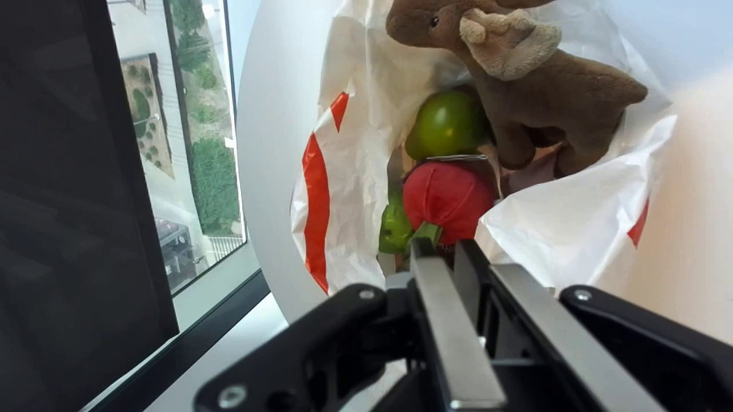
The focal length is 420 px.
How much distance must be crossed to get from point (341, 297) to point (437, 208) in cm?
28.4

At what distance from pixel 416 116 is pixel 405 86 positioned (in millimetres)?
36

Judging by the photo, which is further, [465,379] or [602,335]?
[602,335]

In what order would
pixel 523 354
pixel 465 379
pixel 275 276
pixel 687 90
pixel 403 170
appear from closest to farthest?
1. pixel 465 379
2. pixel 523 354
3. pixel 687 90
4. pixel 403 170
5. pixel 275 276

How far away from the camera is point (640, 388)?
0.075 metres

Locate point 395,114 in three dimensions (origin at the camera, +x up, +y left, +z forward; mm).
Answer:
(91, -27, 408)

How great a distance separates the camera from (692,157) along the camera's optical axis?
0.351 metres

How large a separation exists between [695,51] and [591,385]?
14.01 inches

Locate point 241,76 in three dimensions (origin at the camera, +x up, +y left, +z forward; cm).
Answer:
(17.7, 16.9, 56.2)

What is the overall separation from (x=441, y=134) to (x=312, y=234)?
0.505ft

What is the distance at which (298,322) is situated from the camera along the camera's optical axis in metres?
0.102

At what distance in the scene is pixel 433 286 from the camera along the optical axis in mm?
122

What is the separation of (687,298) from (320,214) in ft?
1.162

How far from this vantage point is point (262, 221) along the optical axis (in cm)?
69.4

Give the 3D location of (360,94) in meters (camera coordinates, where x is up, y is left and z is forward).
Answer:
(0.104, 0.007, 0.385)

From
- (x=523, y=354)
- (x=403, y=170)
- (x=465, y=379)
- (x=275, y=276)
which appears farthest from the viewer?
(x=275, y=276)

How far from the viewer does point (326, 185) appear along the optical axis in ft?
1.240

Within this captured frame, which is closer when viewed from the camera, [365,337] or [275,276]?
[365,337]

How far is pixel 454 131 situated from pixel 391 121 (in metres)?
0.061

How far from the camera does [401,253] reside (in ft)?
1.491

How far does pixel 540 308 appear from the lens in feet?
0.350

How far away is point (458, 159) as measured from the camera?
401 mm

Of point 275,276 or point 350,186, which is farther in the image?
point 275,276
